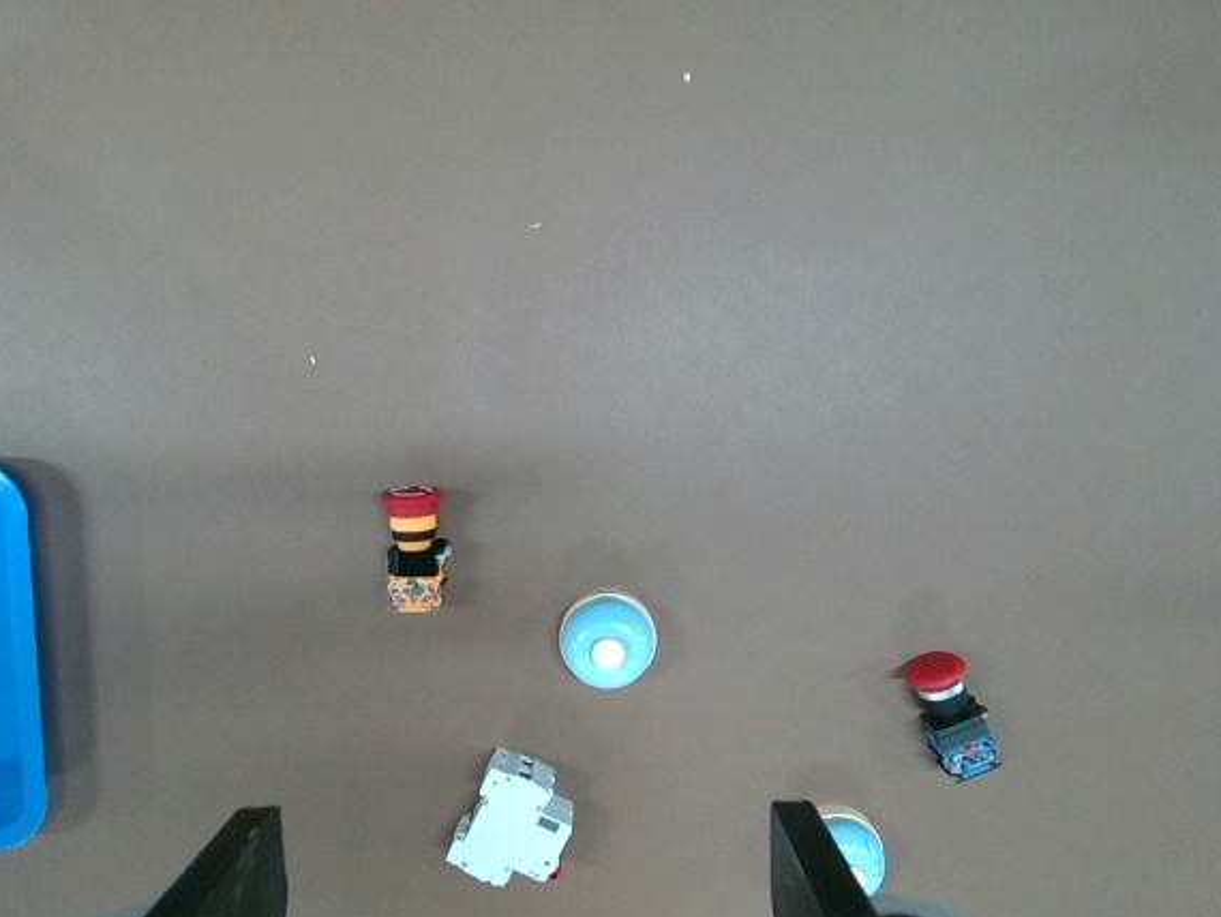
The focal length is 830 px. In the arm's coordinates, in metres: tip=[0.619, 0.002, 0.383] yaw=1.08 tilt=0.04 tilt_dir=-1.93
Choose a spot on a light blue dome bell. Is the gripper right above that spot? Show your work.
Light blue dome bell: at (607, 637)
Going straight down, the gripper lands at: (583, 537)
Gap right in the image ≈ 0.015 m
Gap up in the image ≈ -0.058 m
Image right, in the arm's axes = (cos(yaw), sin(yaw)) = (cos(1.08), sin(1.08)) = (0.471, 0.882)
Image up, in the arm's axes = (-sin(yaw), cos(yaw)) = (-0.882, 0.471)
Move = gap right × image right + gap up × image up = 0.015 × (0.471, 0.882) + (-0.058) × (-0.882, 0.471) = (0.058, -0.014) m
New position = tip + move = (0.619, 0.002) + (0.058, -0.014) = (0.677, -0.012) m
Distance to move = √(0.058² + (-0.014)²) = 0.060 m
Lined up (within 0.02 m)? 0.060 ≥ 0.02, so no
